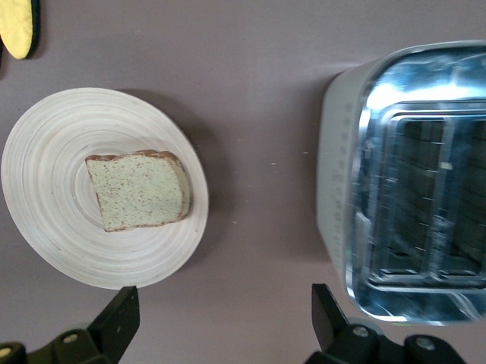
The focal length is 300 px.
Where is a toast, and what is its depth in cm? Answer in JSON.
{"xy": [137, 189], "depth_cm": 42.3}
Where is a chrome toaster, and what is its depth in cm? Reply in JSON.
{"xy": [410, 182], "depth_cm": 27.6}
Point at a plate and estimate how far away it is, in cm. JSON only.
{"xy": [45, 174], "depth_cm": 43.4}
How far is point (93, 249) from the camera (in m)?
0.46
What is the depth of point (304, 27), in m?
0.38
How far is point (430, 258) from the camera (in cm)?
25.8
